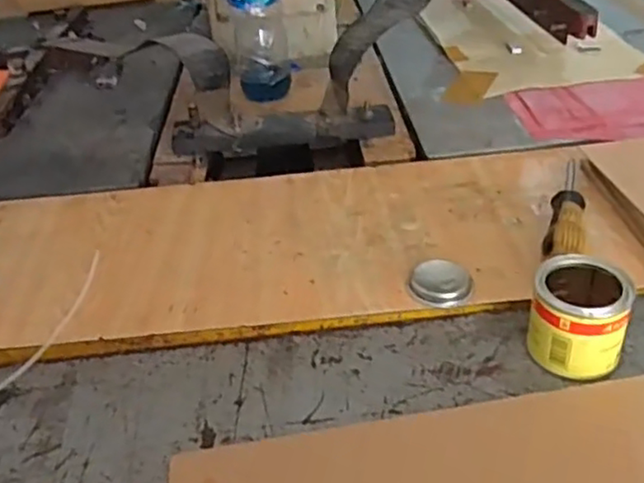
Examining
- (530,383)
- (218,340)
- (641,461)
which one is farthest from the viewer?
(218,340)

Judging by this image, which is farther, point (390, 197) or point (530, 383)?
point (390, 197)

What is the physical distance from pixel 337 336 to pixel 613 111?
44.0 cm

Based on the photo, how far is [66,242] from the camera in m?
0.577

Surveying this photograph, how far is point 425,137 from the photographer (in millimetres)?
699

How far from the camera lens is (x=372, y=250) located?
0.537 meters

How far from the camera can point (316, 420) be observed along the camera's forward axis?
0.412m

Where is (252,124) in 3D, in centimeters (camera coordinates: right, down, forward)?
(-7.6, -12.9, 70.3)

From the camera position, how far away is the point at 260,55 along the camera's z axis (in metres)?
0.817

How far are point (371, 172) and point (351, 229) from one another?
0.323ft

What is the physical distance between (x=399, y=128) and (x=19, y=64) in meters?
0.539

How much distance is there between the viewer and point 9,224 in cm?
61.2

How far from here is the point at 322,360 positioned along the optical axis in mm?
451

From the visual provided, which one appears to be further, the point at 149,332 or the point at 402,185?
the point at 402,185

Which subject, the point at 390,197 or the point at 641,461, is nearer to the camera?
the point at 641,461

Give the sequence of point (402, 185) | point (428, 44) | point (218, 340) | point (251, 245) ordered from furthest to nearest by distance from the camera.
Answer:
point (428, 44)
point (402, 185)
point (251, 245)
point (218, 340)

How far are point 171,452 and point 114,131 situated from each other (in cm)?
46.6

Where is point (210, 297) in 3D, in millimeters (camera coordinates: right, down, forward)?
(-86, 43, 501)

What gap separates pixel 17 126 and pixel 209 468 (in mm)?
584

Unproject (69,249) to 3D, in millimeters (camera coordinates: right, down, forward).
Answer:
(-223, 7, 566)

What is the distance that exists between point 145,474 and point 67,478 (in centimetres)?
4.8

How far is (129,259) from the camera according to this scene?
54.7 cm

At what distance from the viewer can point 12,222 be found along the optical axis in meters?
0.615
